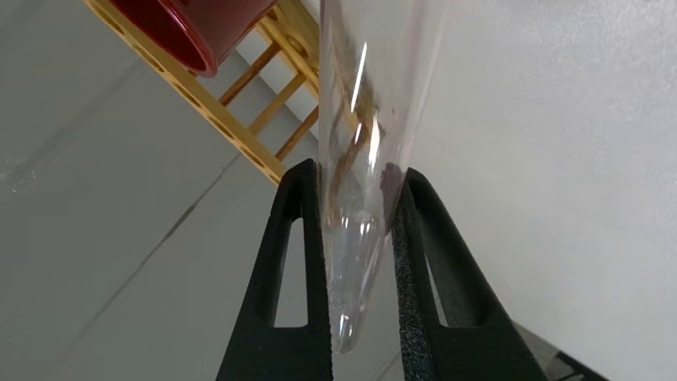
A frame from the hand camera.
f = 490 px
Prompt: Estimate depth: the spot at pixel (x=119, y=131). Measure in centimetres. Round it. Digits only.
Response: 48

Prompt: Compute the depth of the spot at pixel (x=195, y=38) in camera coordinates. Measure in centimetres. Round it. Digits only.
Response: 13

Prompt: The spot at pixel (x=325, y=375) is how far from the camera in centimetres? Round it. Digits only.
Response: 7

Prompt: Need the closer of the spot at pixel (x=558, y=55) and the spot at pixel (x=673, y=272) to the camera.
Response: spot at pixel (x=558, y=55)

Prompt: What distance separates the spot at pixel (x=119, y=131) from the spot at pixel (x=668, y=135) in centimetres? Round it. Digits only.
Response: 45

